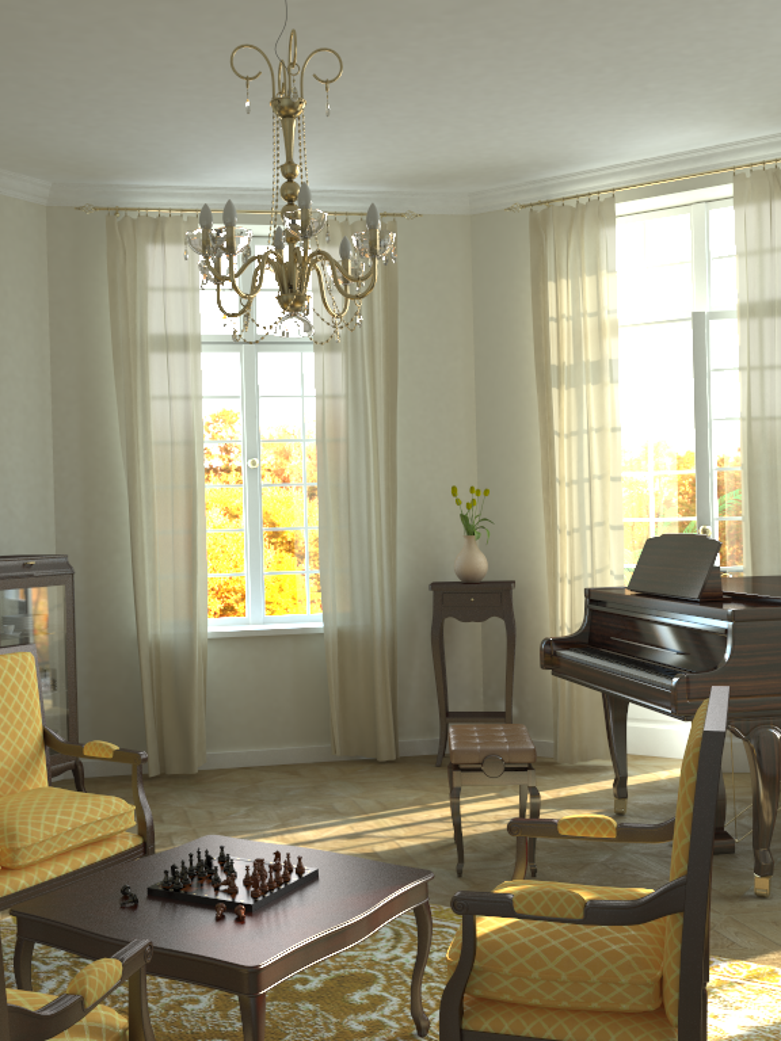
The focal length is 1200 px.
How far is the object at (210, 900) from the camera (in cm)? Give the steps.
Edge pixels: (147, 895), (318, 871)
Real size ≈ 50.6 cm
Apparent size = √((318 − 147)² + (895 − 871)²) = 173 px
Depth = focal length × real size ÷ apparent size = 1200 × 50.6 ÷ 173 = 351.0 cm
